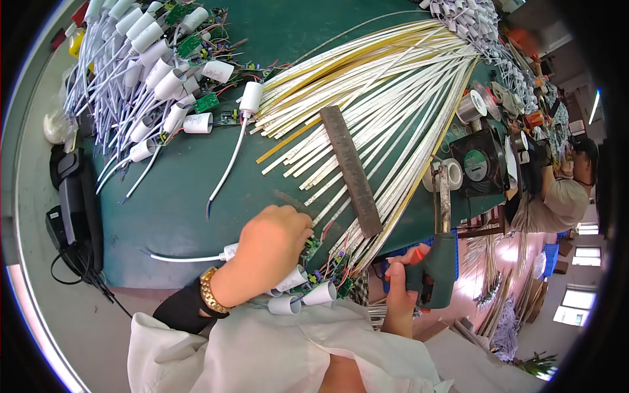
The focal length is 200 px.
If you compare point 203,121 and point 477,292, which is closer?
point 203,121

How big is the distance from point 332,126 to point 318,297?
0.809ft

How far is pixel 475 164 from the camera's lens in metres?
0.279

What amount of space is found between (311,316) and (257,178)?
22.8cm

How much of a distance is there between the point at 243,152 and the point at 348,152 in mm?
155

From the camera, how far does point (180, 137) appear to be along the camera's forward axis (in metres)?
0.274

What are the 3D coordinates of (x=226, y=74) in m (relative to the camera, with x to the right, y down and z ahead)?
(-0.115, -0.169, 0.243)

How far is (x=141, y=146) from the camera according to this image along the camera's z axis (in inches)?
9.24

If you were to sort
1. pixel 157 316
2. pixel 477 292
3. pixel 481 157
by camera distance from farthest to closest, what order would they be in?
pixel 477 292 > pixel 481 157 > pixel 157 316

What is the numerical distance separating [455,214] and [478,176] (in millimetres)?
118

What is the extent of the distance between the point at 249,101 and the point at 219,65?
0.243ft

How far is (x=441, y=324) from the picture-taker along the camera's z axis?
3.545ft

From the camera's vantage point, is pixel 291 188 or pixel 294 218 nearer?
pixel 294 218

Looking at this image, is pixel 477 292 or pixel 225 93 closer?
pixel 225 93

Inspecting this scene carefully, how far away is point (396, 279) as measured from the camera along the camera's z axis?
8.99 inches

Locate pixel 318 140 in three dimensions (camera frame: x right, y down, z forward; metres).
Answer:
(0.021, -0.076, 0.303)

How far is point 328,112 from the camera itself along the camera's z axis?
292mm

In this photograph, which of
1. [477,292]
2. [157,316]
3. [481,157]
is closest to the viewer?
[157,316]

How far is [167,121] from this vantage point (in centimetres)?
23.2

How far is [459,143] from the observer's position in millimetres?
315

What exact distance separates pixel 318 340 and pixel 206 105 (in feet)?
1.188

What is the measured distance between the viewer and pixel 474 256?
1.219m

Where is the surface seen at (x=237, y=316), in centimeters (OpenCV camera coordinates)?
(-9.4, 17.4, 22.7)
